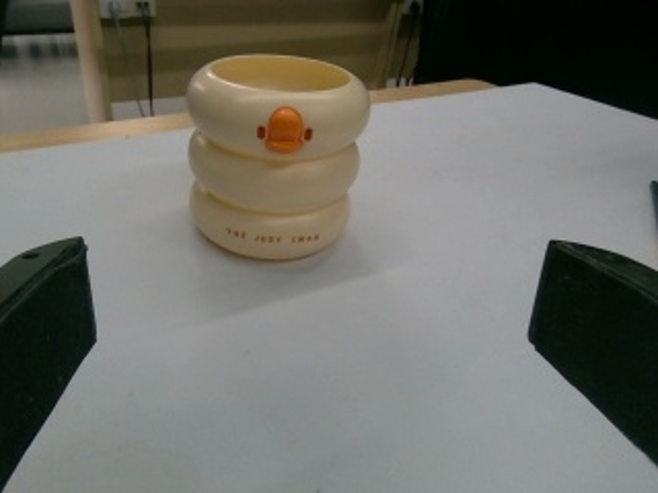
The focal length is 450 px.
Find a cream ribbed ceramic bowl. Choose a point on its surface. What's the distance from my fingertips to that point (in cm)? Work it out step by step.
Where the fingertips would meet: pixel (305, 254), depth ≈ 11.2 cm
Cream ribbed ceramic bowl: pixel (278, 107), depth ≈ 21.3 cm
Forward = object depth − fingertip depth = 21.3 − 11.2 = 10.1 cm
Right of the fingertips ≈ -0.4 cm
Down from the fingertips ≈ -6.8 cm
Straight-line distance = √(forward² + right² + down²) = √(10.1² + (-0.4)² + (-6.8)²) = 12.2 cm
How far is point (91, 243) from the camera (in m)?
0.28
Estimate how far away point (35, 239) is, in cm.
27.6
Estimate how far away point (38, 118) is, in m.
2.28
